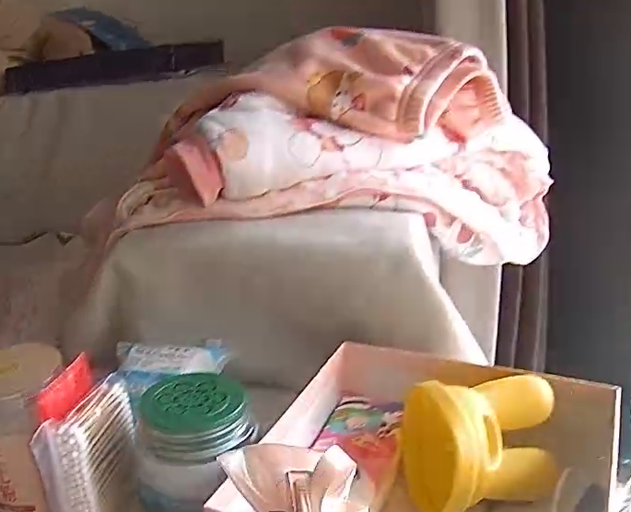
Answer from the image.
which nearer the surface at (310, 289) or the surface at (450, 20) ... surface at (310, 289)
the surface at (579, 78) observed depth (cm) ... 89.0
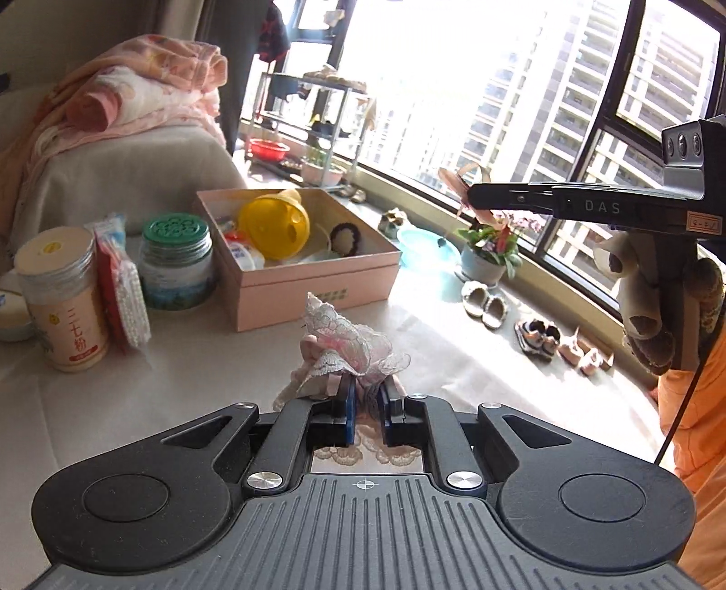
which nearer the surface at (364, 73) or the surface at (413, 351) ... surface at (413, 351)
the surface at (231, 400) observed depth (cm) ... 24.7
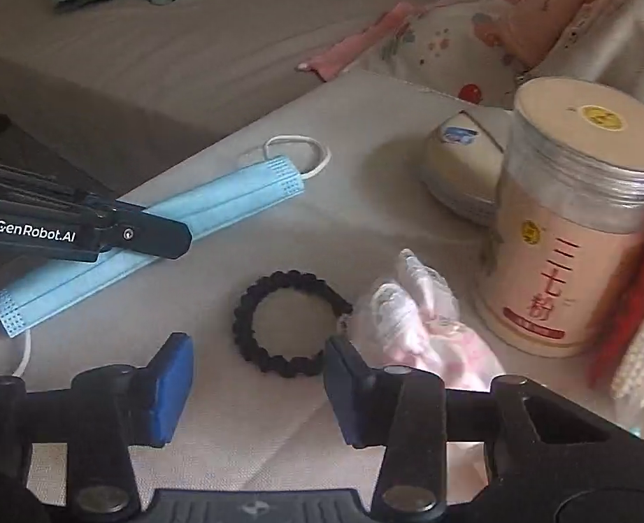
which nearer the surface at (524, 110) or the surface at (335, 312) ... surface at (524, 110)
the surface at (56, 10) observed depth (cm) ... 90.9
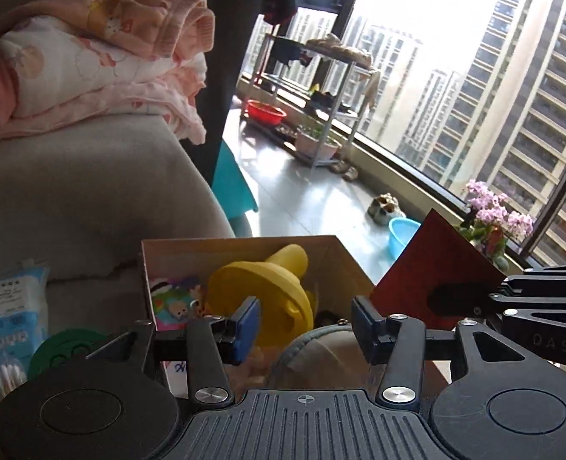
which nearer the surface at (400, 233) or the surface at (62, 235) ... surface at (62, 235)
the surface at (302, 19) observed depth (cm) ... 246.2
